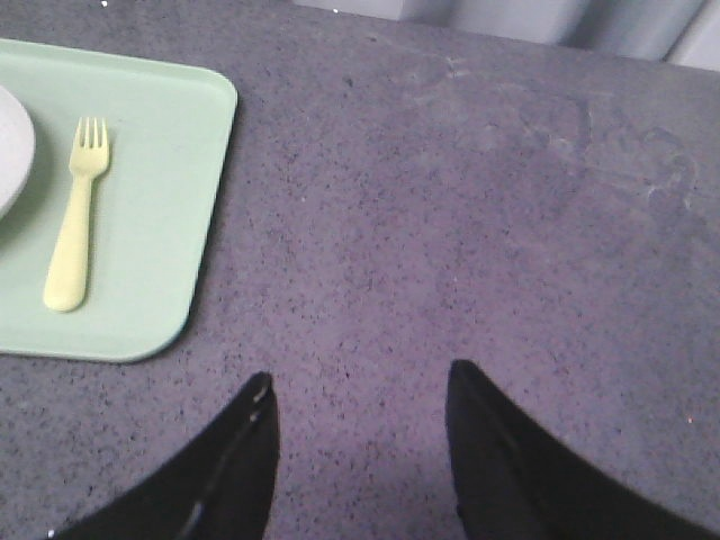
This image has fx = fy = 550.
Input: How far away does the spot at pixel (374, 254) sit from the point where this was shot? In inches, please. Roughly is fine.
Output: Around 15 inches.
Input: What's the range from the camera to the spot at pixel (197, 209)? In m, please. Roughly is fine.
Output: Approximately 0.38 meters.
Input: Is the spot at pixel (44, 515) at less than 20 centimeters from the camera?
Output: no
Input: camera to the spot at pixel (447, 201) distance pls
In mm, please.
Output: Around 422 millimeters.
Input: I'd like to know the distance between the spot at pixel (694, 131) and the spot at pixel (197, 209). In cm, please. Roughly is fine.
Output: Best guess: 46 centimeters.
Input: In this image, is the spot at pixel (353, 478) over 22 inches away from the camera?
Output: no
